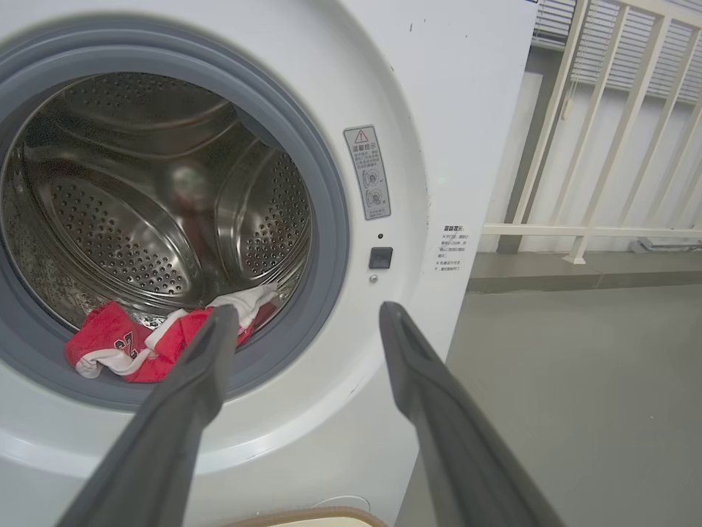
[request] how far away is the surface at (417, 223) from the camera in this shot
[reply] The z-distance from the camera to the surface at (417, 223) is 33.5 centimetres.
[request] What's the length of the vector from the surface at (578, 451) to the surface at (200, 137)?
[reply] Taking depth into account, the surface at (578, 451) and the surface at (200, 137) are 89.7 centimetres apart.
[request] By what amount is the surface at (578, 451) deeper than the surface at (395, 486)?
[reply] The difference in camera distance, the surface at (578, 451) minus the surface at (395, 486), is 27.0 centimetres.
[request] Can you tell if the surface at (200, 137) is closer to the camera than the surface at (568, 69)? (yes/no)
[reply] Yes
[request] Please report the distance between the lens and the surface at (564, 369).
[reply] The photo places the surface at (564, 369) at a depth of 99.0 centimetres.
[request] So how far away from us is the surface at (186, 266) in this picture?
[reply] The photo places the surface at (186, 266) at a depth of 61.3 centimetres.
